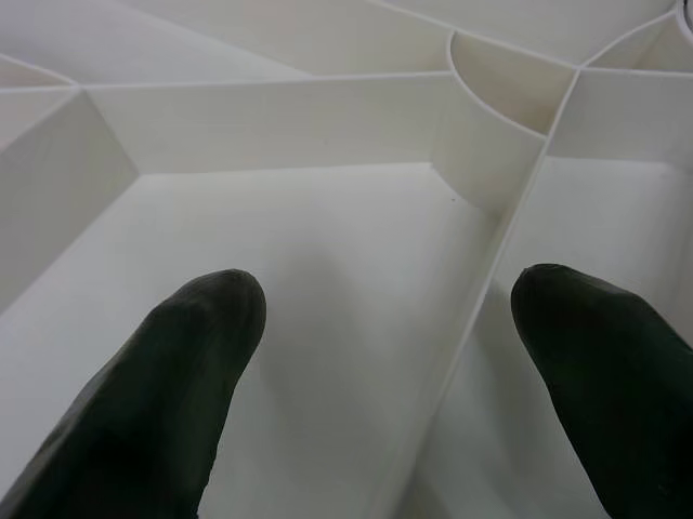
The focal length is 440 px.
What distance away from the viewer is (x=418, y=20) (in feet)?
0.49

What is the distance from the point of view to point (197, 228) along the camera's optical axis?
14.6 cm

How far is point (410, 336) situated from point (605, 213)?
7.7cm

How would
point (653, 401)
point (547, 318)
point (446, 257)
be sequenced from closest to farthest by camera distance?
1. point (653, 401)
2. point (547, 318)
3. point (446, 257)

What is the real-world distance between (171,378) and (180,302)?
0.02 metres

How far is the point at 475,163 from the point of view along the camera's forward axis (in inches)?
5.35

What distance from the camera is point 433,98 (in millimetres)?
133

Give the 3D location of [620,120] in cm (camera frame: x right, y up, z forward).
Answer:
(8.5, 4.3, 13.7)

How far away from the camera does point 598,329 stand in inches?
2.78

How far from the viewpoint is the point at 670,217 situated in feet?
0.44

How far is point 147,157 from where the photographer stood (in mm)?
152

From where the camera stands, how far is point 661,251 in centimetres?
12.9

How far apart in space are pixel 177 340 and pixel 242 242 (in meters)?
0.07

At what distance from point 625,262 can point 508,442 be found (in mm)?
68

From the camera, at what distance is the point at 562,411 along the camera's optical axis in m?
0.08

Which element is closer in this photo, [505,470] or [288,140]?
[505,470]

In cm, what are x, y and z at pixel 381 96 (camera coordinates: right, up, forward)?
(1.0, 5.0, 13.5)

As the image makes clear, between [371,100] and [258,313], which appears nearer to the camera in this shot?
[258,313]

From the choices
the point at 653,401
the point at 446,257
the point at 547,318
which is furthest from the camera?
the point at 446,257

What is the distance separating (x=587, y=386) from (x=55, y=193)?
14.9 centimetres

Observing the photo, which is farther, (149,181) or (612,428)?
(149,181)

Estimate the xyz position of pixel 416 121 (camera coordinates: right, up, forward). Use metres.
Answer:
(0.021, 0.044, 0.140)

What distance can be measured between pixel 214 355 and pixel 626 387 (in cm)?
6.3
